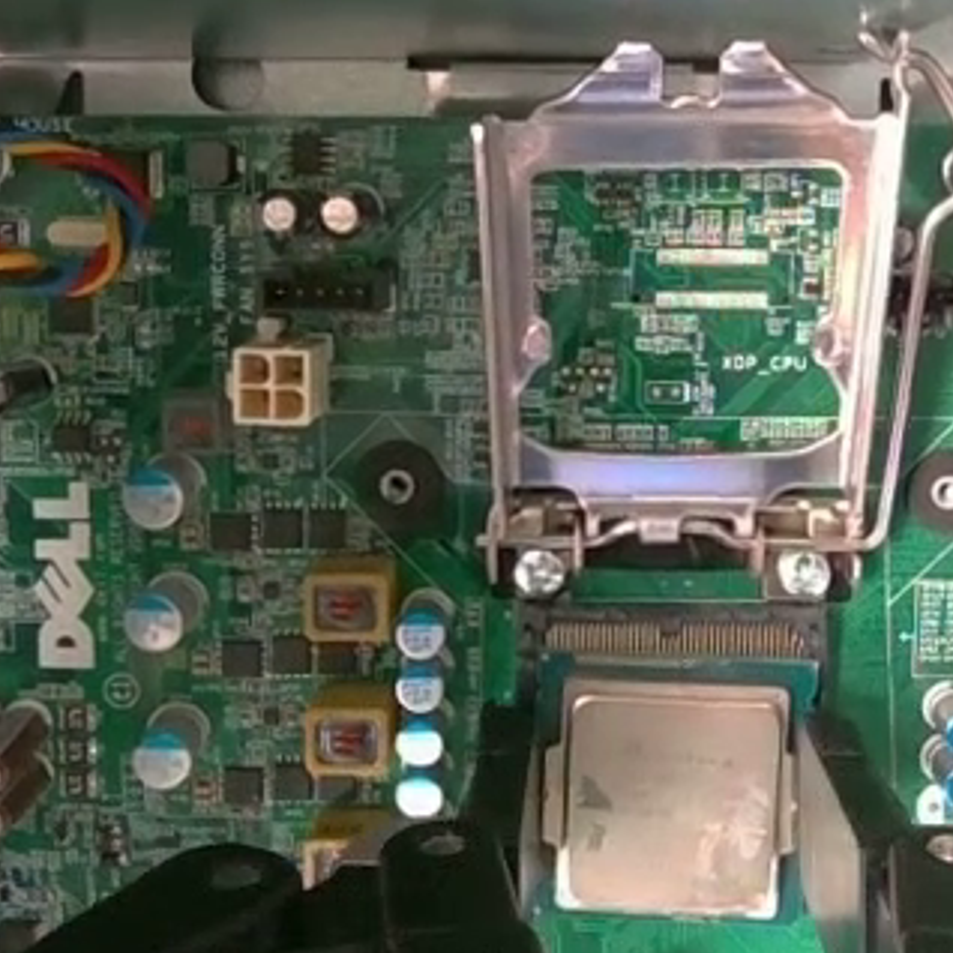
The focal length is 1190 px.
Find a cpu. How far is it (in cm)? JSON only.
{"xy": [672, 801], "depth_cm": 15.6}
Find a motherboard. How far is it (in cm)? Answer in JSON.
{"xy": [220, 475], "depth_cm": 16.0}
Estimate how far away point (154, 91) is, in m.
0.16
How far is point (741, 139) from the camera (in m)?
0.13
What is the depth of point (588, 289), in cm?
15.8
